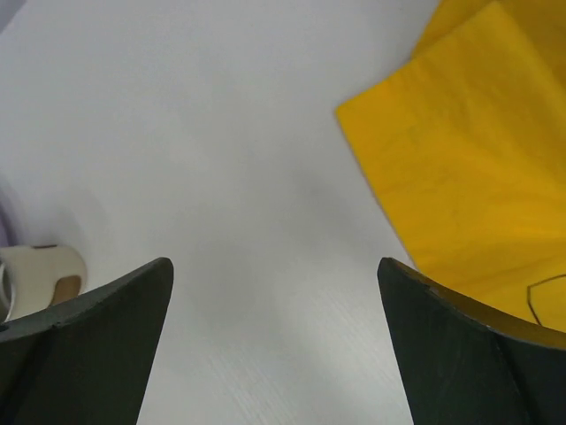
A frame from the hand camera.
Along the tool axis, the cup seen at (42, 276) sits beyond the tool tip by 8.3 cm.
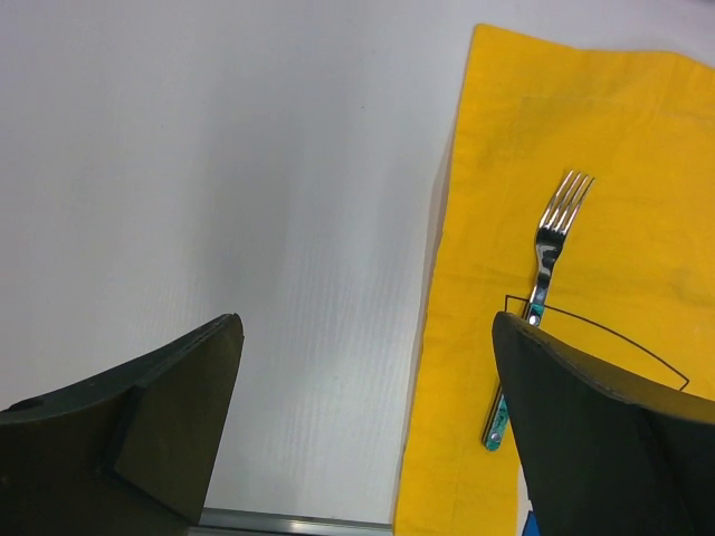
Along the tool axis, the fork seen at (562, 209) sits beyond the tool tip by 16.3 cm.
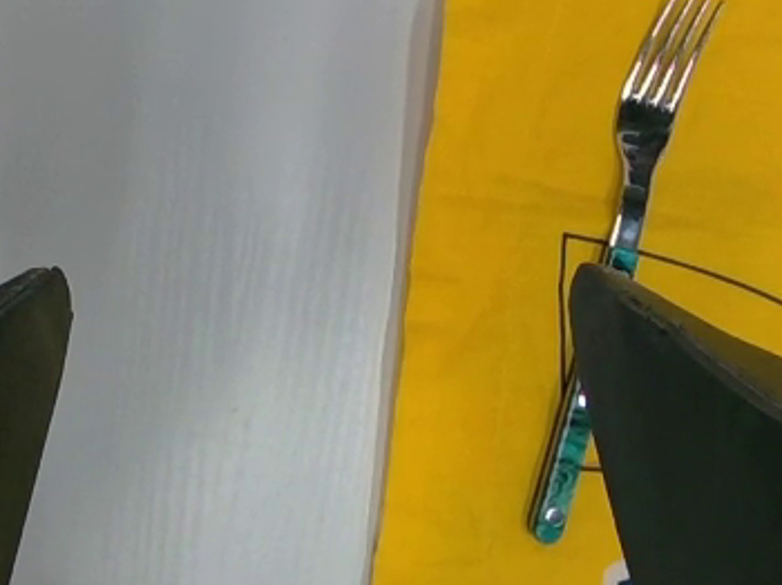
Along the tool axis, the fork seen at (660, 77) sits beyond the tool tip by 16.5 cm.
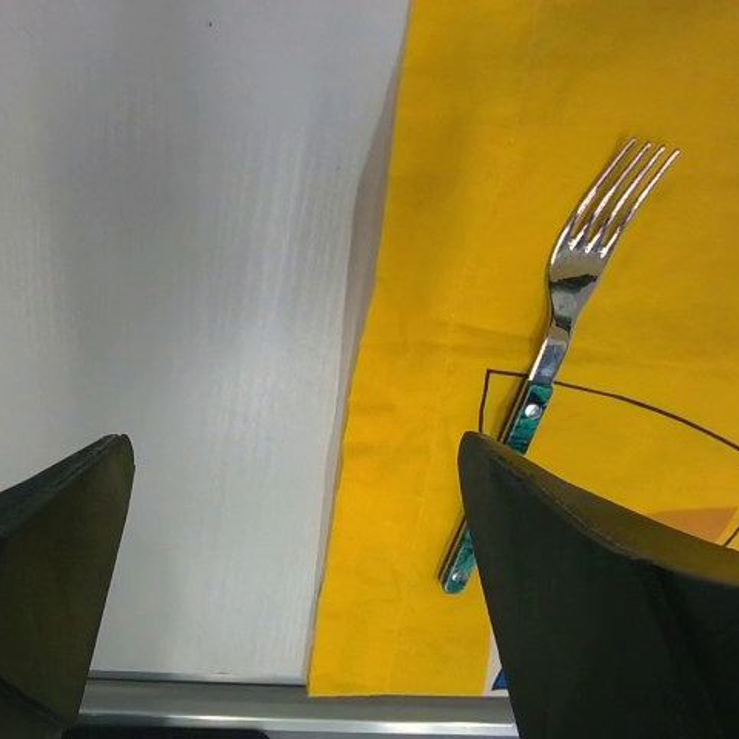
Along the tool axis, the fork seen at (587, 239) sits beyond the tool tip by 11.5 cm.
